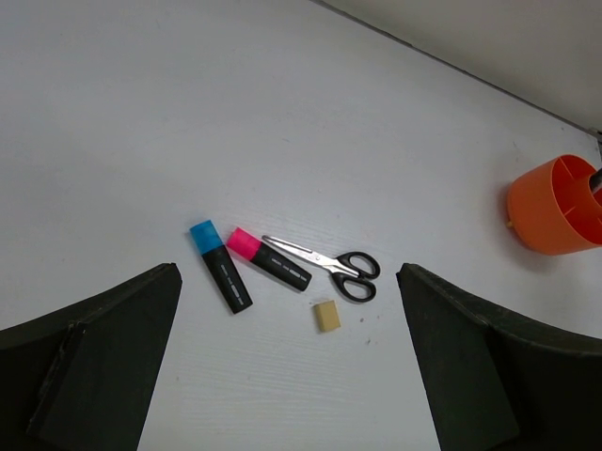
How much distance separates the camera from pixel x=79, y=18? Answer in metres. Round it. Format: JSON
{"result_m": 0.43}

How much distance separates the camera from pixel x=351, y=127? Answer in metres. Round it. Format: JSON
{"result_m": 0.54}

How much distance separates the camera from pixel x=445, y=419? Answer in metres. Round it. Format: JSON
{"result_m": 0.11}

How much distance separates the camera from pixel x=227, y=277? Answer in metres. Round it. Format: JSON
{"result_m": 0.39}

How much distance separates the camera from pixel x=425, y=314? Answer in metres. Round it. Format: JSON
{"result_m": 0.12}

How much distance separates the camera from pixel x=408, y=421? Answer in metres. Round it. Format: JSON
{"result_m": 0.44}

